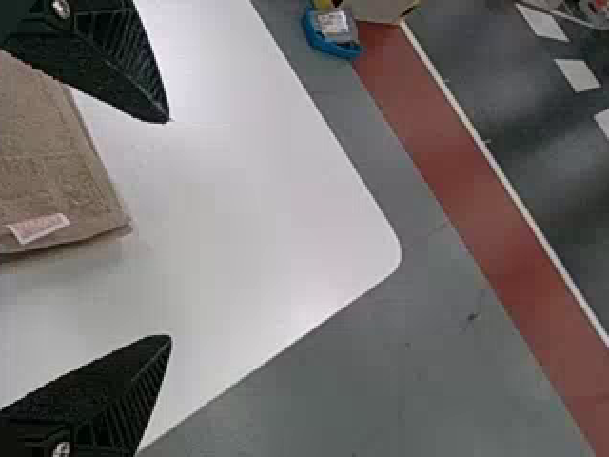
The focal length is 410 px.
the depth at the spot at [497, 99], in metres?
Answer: Estimated at 3.290 metres.
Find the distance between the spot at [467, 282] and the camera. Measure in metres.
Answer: Estimated at 1.900 metres.
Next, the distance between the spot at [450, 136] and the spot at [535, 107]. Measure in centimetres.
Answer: That's roughly 197.9 centimetres.
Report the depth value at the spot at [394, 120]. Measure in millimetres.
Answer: 2209 millimetres, roughly.
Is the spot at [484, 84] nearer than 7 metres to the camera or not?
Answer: Yep
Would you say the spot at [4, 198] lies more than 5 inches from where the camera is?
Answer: Yep
